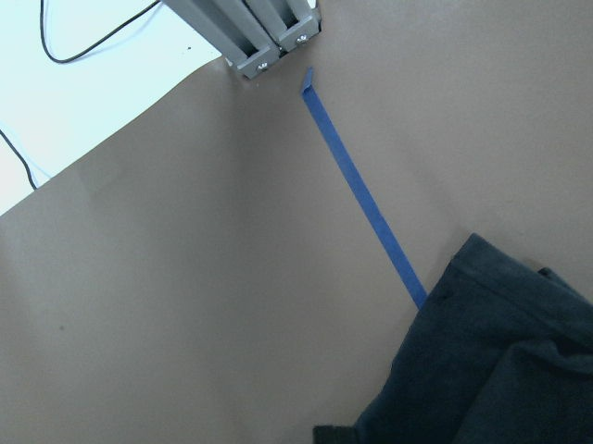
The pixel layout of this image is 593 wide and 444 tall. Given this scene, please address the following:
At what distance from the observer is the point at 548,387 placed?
24.9 cm

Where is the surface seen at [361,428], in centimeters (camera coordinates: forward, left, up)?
(27.4, -4.1, -13.4)

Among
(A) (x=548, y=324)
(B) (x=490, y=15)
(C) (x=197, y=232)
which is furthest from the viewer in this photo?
(C) (x=197, y=232)

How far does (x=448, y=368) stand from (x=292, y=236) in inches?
5.24

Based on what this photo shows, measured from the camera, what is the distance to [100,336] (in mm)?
348

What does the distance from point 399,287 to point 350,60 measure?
15.9 centimetres

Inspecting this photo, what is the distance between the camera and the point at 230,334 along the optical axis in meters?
0.318

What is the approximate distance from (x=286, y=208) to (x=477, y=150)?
13.2 centimetres

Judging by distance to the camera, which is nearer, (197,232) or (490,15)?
(490,15)

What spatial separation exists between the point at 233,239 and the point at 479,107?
0.622 ft

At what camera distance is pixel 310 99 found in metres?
0.303

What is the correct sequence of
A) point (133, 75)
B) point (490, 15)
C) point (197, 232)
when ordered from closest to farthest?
point (490, 15)
point (197, 232)
point (133, 75)

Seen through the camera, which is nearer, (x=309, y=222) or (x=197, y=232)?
(x=309, y=222)

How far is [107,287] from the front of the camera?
1.138ft

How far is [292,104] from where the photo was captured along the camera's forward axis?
30.8cm

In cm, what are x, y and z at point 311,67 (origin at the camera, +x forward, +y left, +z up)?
(30.2, -1.0, 10.9)

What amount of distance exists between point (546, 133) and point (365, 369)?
0.621ft

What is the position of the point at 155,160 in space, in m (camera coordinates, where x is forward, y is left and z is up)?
(0.337, 0.112, 0.047)

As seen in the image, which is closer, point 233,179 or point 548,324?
point 548,324

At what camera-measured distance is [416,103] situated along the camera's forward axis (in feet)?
0.931

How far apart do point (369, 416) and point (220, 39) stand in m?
0.253

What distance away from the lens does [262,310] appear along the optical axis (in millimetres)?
311

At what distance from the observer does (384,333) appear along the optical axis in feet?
0.941
